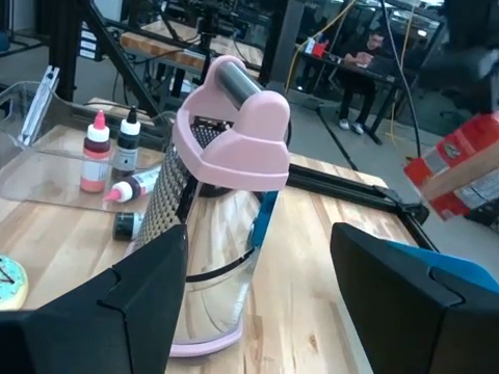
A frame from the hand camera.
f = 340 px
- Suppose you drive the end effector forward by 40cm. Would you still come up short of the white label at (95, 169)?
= No
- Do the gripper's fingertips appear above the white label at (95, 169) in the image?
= No
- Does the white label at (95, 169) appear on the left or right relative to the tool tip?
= left
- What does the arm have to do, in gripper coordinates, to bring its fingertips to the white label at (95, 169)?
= 18.8cm left; 7.6cm down; 30.8cm forward
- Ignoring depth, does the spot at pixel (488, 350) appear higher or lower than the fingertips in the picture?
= Lower
